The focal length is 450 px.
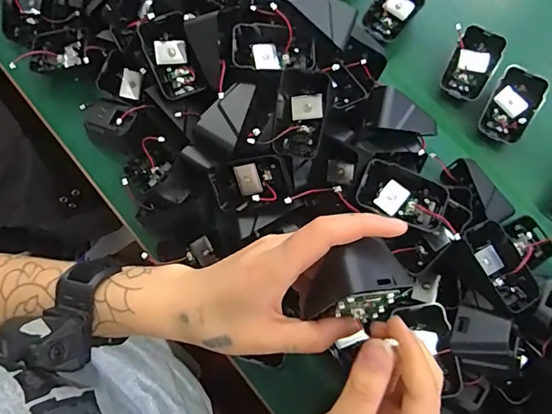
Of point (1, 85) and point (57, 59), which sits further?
point (1, 85)

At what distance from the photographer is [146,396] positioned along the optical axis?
1.402 ft

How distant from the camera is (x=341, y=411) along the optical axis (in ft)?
0.79

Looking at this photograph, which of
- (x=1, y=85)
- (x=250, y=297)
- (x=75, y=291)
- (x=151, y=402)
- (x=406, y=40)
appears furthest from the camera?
(x=1, y=85)

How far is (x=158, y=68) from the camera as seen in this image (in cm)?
40.7

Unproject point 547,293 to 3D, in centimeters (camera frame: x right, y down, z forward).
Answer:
(20.9, 6.7, 34.8)

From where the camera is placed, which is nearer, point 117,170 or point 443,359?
point 443,359

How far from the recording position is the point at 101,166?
44.9cm

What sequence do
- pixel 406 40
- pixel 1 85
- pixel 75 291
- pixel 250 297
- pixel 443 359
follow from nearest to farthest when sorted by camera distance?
pixel 250 297, pixel 75 291, pixel 443 359, pixel 406 40, pixel 1 85

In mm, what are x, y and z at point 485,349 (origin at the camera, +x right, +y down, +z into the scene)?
(154, 105, 335)

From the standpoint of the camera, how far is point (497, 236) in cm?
37.7

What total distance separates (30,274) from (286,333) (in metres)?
0.20

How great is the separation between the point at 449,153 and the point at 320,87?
6.50 inches

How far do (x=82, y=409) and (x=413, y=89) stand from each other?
41.8 centimetres

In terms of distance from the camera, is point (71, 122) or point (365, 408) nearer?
point (365, 408)

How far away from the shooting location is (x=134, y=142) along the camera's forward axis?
45.2 cm

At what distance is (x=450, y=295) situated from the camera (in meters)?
0.38

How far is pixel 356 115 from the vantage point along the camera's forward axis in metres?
0.41

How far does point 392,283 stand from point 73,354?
19.8cm

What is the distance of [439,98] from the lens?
477mm

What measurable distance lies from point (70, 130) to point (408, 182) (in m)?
0.34

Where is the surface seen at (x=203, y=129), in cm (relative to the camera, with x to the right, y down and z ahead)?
(-6.1, -6.6, 38.3)

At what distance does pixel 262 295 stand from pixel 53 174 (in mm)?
448
